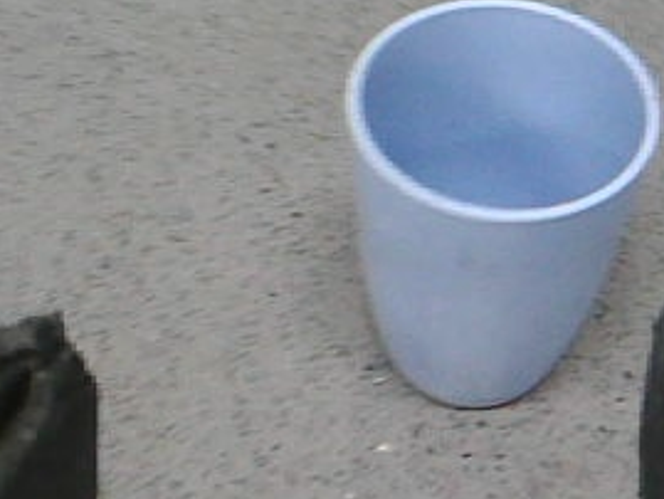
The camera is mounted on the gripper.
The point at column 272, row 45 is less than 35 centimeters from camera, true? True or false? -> False.
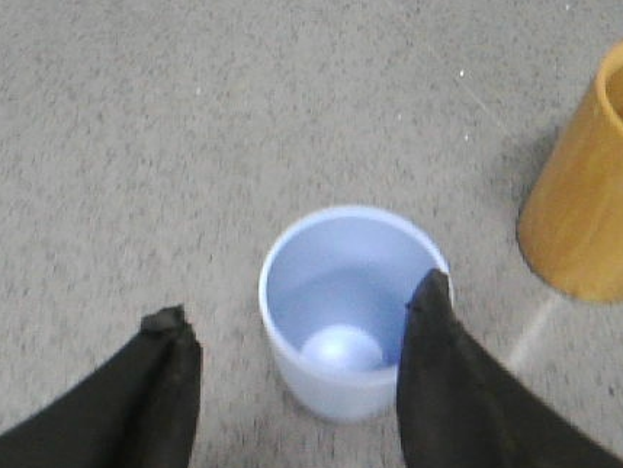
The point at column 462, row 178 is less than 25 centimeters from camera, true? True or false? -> False.
